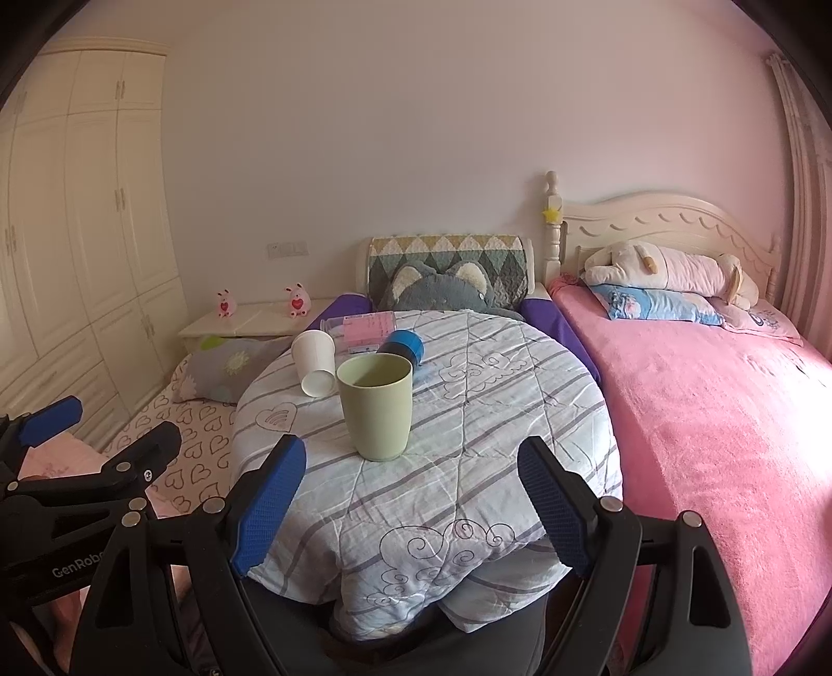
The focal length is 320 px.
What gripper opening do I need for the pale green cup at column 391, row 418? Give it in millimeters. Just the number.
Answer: 70
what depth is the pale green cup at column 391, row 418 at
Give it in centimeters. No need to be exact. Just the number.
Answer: 31
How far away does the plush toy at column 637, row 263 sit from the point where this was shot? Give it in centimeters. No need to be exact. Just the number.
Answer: 101
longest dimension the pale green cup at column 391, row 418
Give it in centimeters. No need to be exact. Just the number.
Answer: 12
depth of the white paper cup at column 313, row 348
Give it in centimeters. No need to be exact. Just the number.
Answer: 46
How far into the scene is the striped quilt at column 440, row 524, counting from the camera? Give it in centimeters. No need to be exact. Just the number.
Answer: 26
